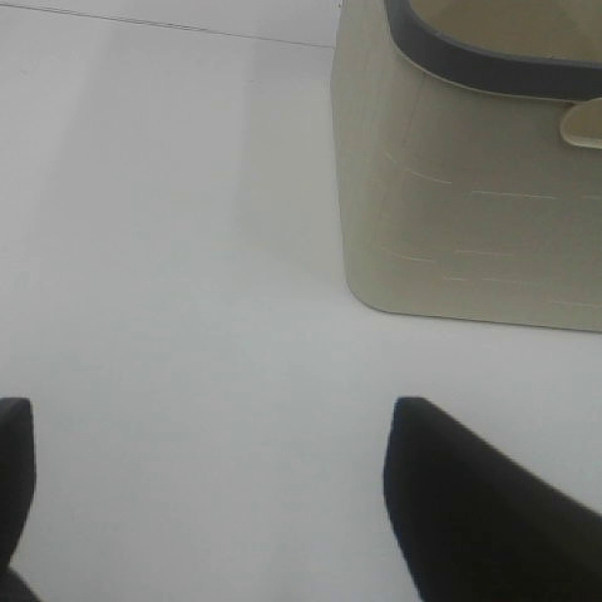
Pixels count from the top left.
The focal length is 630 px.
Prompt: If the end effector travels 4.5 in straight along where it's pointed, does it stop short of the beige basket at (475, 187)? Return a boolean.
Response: True

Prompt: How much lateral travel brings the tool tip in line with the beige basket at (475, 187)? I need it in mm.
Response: right 146

